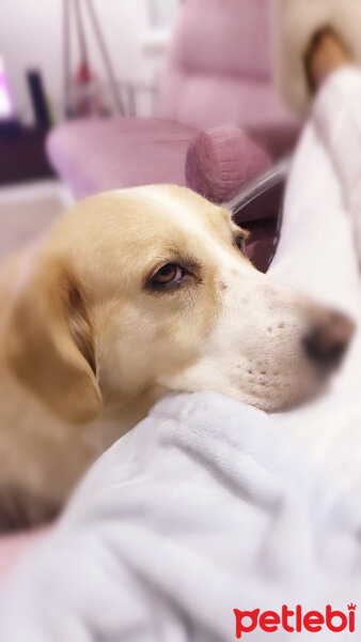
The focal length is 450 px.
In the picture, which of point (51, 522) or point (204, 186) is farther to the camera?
point (204, 186)

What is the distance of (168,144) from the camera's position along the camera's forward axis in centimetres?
43

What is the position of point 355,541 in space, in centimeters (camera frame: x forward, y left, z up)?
(24, -9, -12)

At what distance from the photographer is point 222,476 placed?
281 millimetres

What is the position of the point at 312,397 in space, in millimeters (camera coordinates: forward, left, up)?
(329, -97, -56)

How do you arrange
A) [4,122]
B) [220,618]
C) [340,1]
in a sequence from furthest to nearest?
[4,122] > [340,1] > [220,618]

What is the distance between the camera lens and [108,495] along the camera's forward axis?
27 cm

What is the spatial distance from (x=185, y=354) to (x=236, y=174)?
164 mm

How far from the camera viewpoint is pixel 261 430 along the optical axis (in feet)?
0.94

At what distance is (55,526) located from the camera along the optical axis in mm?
283

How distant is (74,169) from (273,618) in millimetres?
412

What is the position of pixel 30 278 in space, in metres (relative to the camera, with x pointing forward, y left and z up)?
(0.31, 0.10, 0.03)

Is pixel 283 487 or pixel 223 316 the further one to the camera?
pixel 223 316

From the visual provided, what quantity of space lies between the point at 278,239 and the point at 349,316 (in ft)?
0.36

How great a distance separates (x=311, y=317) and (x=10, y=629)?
0.28m

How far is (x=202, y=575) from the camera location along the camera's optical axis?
0.74ft

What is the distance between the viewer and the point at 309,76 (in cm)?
41

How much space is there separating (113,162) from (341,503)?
360 mm

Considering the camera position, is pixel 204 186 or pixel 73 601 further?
pixel 204 186

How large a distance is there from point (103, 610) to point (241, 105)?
0.43 metres

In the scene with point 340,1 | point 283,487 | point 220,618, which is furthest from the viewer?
point 340,1

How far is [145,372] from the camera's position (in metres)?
0.38

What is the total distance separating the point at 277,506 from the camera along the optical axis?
0.26 metres
